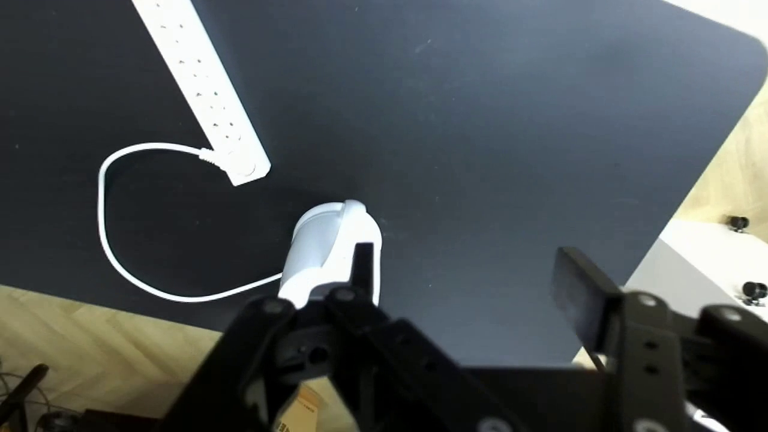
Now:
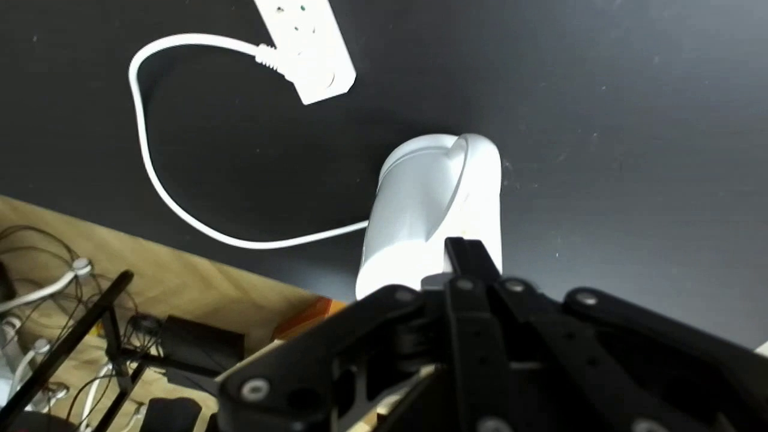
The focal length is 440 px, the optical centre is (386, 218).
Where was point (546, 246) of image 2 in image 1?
[420, 279]
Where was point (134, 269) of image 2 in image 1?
[49, 362]
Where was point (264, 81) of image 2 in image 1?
[203, 171]
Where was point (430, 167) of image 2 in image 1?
[327, 225]
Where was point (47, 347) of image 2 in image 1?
out of view
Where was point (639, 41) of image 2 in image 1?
[449, 139]
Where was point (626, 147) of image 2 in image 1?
[457, 205]
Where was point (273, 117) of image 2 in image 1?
[210, 196]
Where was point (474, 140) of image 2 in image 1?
[350, 203]
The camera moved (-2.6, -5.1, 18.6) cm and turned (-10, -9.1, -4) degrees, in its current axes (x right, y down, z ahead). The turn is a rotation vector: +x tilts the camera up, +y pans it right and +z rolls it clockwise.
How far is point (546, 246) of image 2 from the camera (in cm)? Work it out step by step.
Match in image 1: (420, 279)
Lens distortion: small
Without the rotation = (420, 279) rotated by (10, 9.1, 4) degrees = (489, 207)
Shift in x = 489 - 546 = -57 px
Pixels from centre = 489 - 386 = 103 px
Depth = (focal length * move right - pixels from centre * move ahead) / shift = (440 * (-2.6) - 103 * 18.6) / (-57) = (-1144 - 1915.8) / (-57) = -3059.8 / (-57) = 53.7 cm
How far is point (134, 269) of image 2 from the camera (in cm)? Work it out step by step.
Match in image 1: (49, 362)
Lens distortion: small
Without the rotation = (49, 362) rotated by (10, 9.1, 4) degrees = (152, 253)
Shift in x = 152 - 134 = 18 px
Pixels from centre = 152 - 386 = -234 px
Depth = (focal length * move right - pixels from centre * move ahead) / shift = (440 * (-2.6) - (-234) * 18.6) / 18 = (-1144 - (-4352.4)) / 18 = 3208.4 / 18 = 178.2 cm
